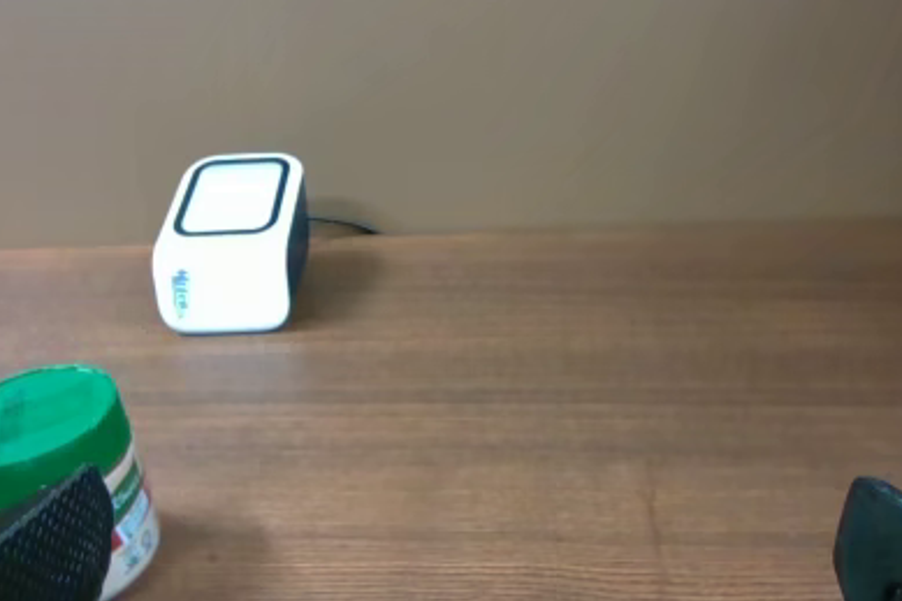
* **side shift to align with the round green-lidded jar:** left 6.6 inches
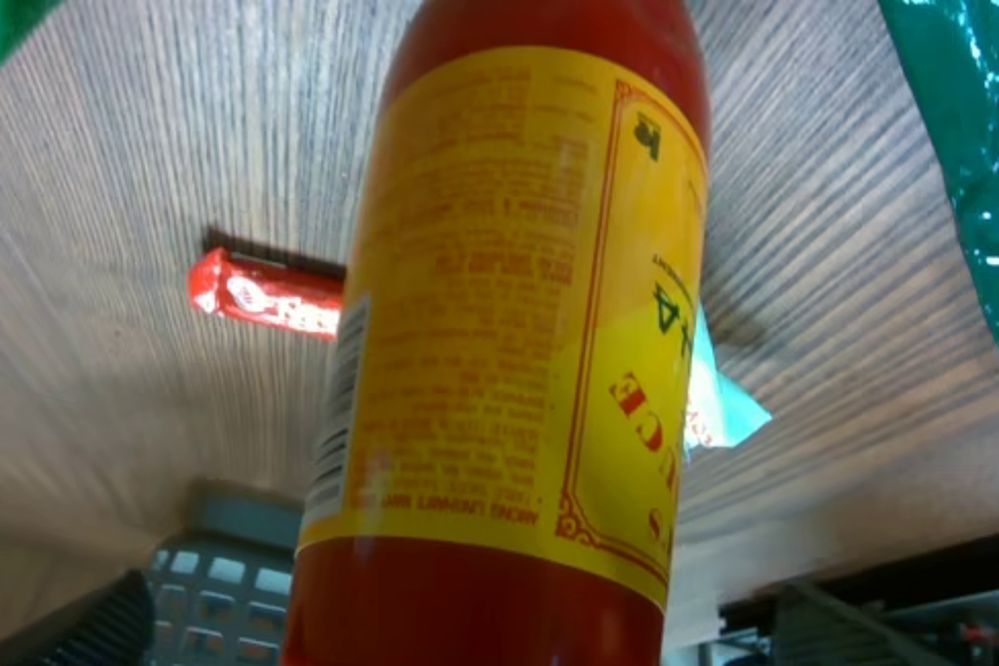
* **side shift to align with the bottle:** right 0.1 inches
